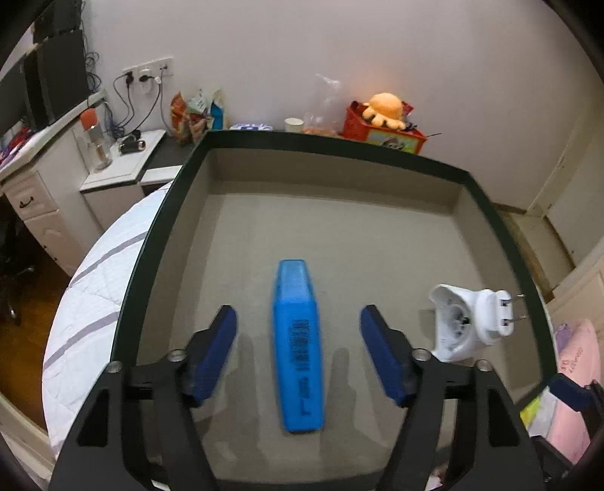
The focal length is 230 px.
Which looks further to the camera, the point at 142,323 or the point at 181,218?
the point at 181,218

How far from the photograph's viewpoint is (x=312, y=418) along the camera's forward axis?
3.89 inches

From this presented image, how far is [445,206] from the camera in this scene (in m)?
0.235

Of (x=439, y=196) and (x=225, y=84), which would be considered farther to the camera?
(x=225, y=84)

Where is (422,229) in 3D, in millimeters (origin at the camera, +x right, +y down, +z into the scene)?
(129, -20, 214)

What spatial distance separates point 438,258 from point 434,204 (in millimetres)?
77

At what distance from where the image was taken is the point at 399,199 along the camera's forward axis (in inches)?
9.01

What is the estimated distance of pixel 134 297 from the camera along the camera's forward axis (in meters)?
0.089

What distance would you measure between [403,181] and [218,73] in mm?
924

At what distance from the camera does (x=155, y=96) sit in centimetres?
71.0

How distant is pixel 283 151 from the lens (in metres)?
0.195

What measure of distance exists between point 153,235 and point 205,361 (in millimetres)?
75

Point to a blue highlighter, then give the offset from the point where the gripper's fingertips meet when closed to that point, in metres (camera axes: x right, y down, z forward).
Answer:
[298,347], offset (0.001, 0.019, -0.011)

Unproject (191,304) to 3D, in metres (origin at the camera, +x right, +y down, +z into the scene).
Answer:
(-0.070, 0.037, 0.141)

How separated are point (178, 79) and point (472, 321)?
1.126 meters

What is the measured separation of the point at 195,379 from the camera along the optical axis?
0.063 meters

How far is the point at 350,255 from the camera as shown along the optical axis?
0.182 m

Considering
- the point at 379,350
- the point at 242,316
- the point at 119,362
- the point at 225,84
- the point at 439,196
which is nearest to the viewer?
the point at 119,362

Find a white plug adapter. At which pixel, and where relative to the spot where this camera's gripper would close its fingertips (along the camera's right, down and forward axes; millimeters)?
(464, 321), offset (110, 13, -12)
